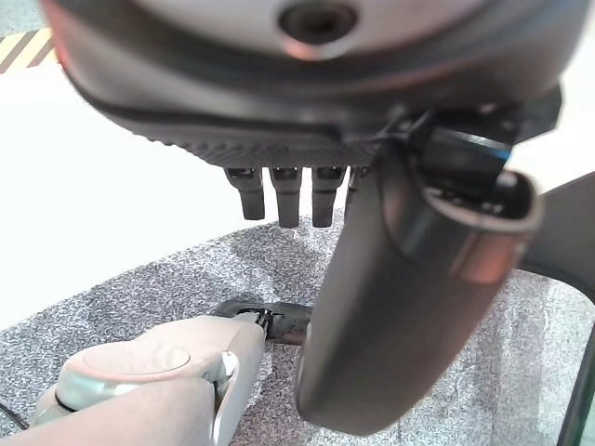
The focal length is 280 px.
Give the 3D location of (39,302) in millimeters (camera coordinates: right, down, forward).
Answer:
(-418, 107, 428)

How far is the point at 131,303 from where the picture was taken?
446 millimetres

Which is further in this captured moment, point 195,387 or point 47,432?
point 195,387

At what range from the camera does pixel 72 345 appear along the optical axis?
1.410 feet

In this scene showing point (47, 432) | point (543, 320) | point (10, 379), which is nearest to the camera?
point (47, 432)

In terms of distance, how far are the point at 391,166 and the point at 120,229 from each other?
0.53m

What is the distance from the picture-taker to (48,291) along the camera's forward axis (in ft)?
1.42

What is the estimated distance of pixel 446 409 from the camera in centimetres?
51.9

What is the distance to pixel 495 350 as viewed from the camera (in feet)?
1.81

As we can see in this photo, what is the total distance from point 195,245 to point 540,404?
0.73 metres

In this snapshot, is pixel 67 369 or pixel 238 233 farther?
pixel 238 233

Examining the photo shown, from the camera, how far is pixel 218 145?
0.07m

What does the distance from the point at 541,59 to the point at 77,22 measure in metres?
0.07

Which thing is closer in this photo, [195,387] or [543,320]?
[195,387]

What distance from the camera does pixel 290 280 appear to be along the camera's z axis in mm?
497

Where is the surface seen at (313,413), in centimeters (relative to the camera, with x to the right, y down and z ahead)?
(0.1, 4.9, 7.7)

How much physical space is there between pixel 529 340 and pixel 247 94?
726mm

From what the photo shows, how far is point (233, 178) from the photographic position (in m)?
0.14

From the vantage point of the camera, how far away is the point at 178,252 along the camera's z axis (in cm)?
46.9

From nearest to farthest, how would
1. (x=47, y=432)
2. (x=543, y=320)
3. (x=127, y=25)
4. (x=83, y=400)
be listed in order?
(x=127, y=25)
(x=47, y=432)
(x=83, y=400)
(x=543, y=320)

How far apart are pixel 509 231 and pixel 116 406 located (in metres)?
0.17

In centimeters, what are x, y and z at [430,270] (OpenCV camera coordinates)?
(2.1, 0.7, 4.9)
